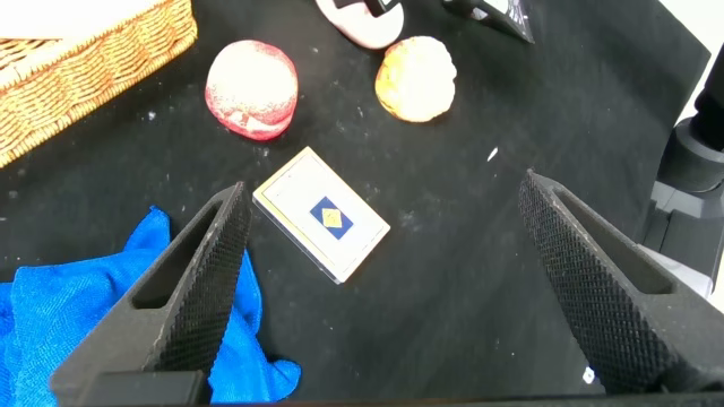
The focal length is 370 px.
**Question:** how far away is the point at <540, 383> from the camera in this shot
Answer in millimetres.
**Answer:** The range from the camera to the point at <540, 383> is 320 millimetres.

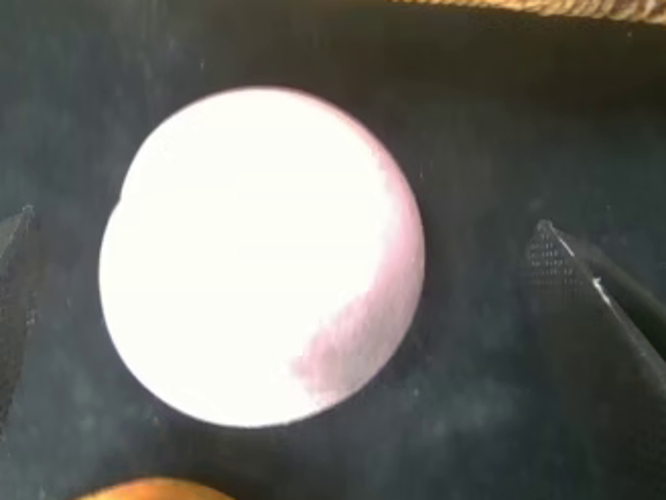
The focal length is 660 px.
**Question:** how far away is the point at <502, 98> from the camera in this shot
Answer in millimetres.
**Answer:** The range from the camera to the point at <502, 98> is 157 millimetres.

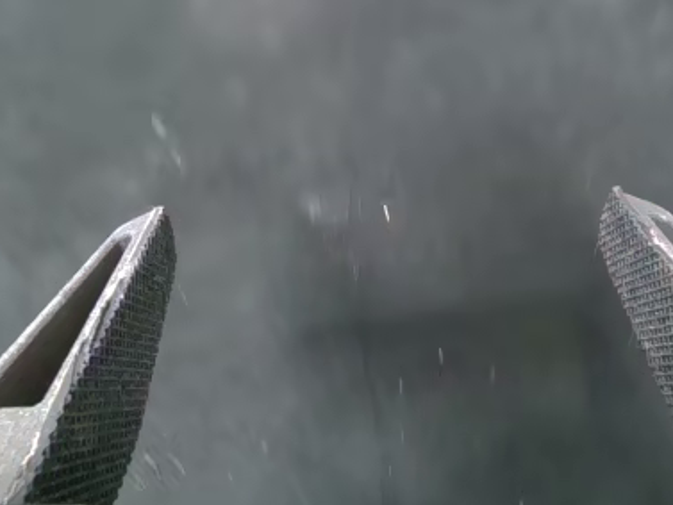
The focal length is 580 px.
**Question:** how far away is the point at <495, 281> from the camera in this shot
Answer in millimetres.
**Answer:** The range from the camera to the point at <495, 281> is 222 millimetres.

